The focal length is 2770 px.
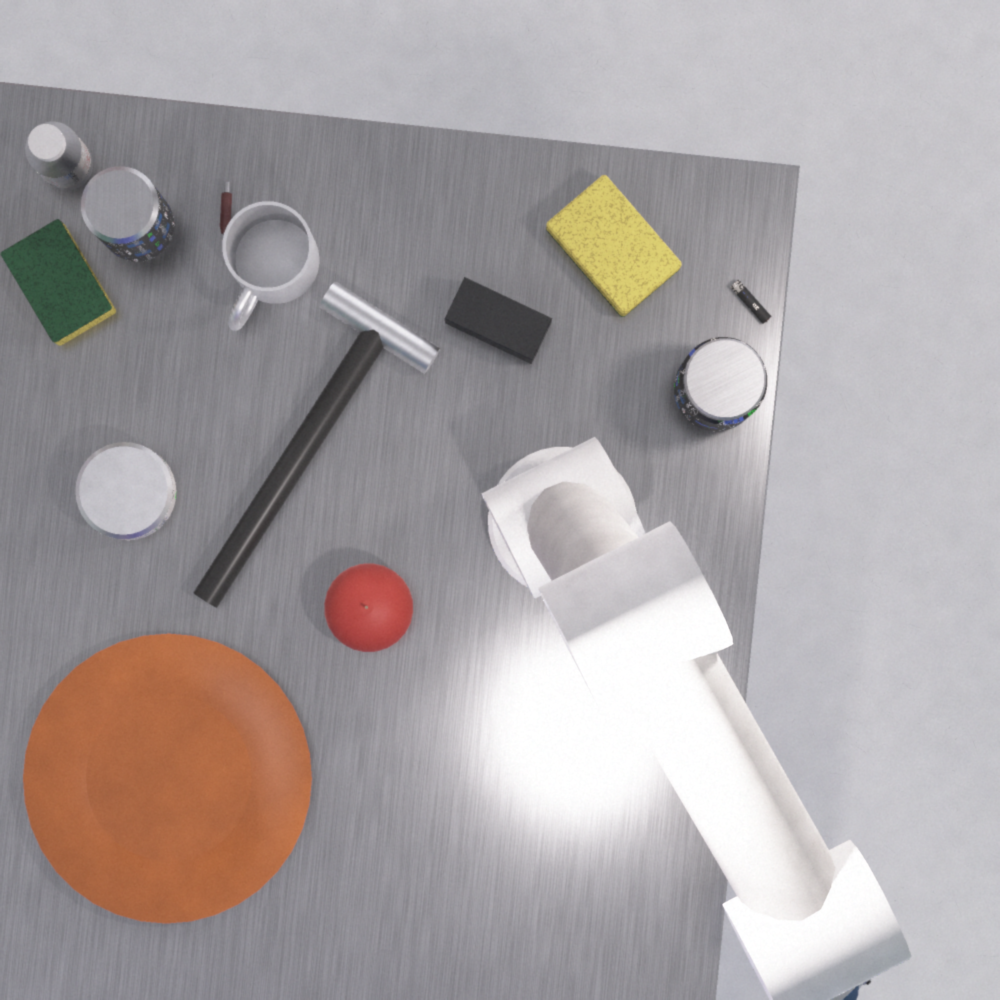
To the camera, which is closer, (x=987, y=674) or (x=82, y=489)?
(x=82, y=489)

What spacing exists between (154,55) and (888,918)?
1.639 m

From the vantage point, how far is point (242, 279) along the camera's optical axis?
2457 mm

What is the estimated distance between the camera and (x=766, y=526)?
3.241 metres

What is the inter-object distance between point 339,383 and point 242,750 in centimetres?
33.4

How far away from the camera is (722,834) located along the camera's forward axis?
202.4 cm

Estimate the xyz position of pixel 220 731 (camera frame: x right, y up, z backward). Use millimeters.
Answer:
(-246, -204, -2438)

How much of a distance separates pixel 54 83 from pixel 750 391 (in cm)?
123.7

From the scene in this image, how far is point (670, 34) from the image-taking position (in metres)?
3.268

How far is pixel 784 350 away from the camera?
10.665 ft

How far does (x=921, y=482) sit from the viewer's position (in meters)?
3.243

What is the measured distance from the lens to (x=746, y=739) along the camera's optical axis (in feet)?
6.590

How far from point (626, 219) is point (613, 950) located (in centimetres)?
64.2

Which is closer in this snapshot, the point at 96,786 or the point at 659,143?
the point at 96,786

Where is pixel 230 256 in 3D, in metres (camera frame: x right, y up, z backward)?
(-0.234, 0.212, -2.411)

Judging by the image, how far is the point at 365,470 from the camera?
2453 mm
